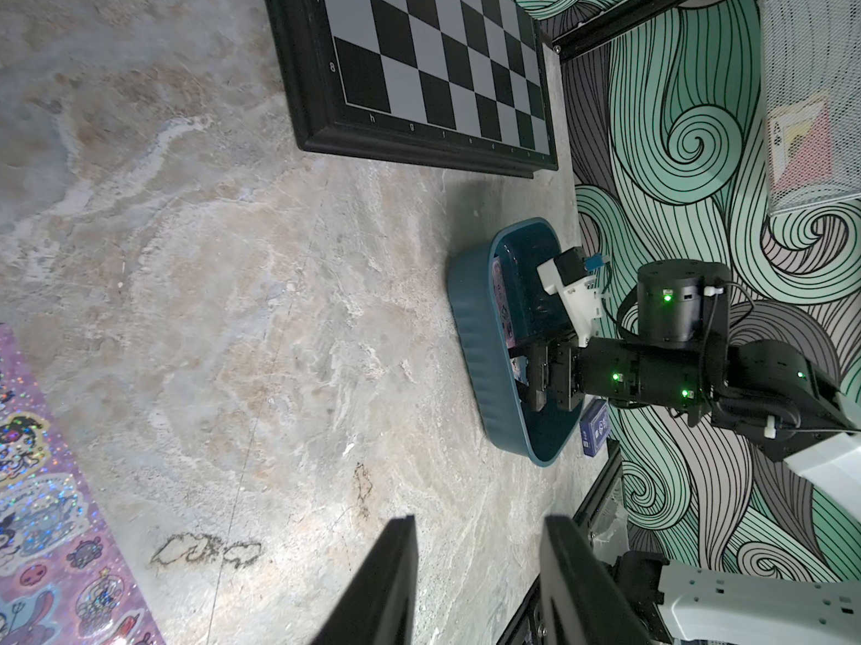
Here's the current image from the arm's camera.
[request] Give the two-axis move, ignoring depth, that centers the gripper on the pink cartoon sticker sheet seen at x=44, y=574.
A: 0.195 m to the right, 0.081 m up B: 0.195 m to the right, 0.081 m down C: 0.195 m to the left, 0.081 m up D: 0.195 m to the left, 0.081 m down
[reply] D: 0.195 m to the left, 0.081 m down
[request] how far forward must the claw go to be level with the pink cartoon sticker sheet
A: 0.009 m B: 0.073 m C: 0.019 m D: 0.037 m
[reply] D: 0.037 m
